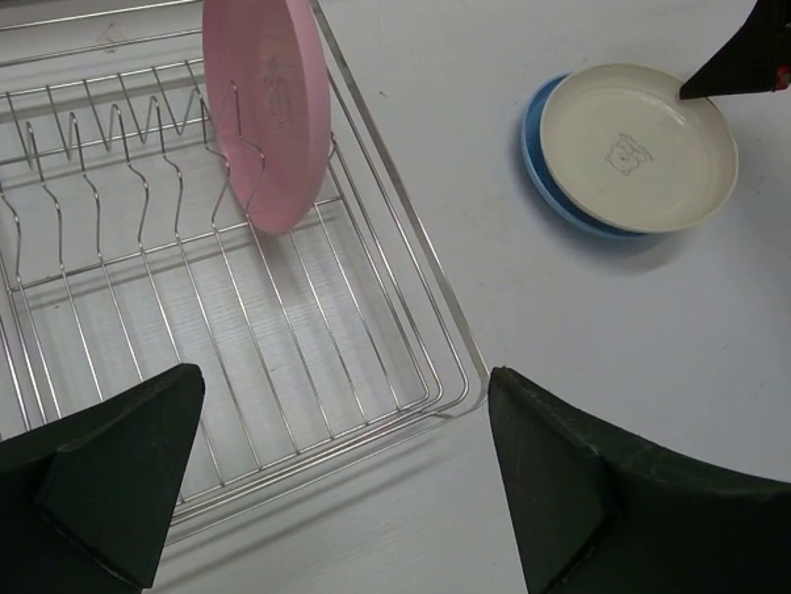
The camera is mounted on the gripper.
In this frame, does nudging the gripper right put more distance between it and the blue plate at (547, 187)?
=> no
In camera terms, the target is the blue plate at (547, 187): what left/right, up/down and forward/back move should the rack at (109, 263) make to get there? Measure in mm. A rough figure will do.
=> 391 to the right, 86 up, 90 forward
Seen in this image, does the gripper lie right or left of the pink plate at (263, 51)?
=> right
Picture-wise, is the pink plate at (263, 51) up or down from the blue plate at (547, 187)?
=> up
